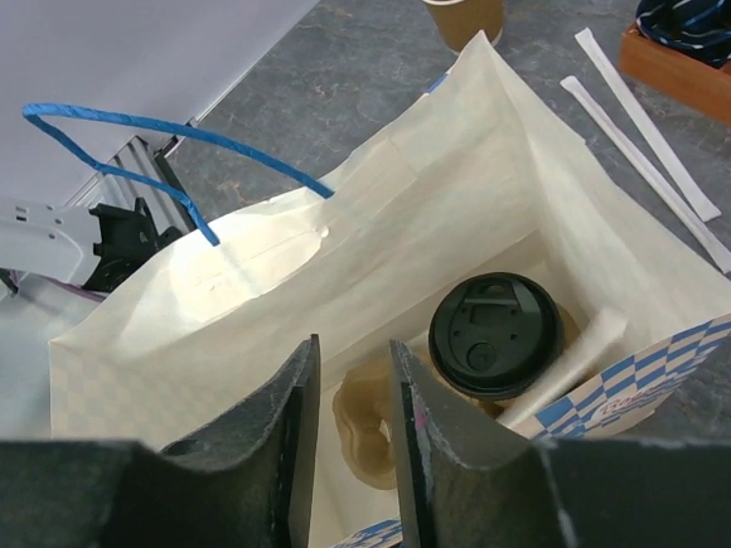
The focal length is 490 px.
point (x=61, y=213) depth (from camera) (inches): 17.9
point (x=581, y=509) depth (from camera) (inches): 1.2
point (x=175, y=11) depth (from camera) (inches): 26.7
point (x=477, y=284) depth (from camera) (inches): 13.3
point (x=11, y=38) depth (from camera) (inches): 23.6
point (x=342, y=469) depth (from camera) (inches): 18.0
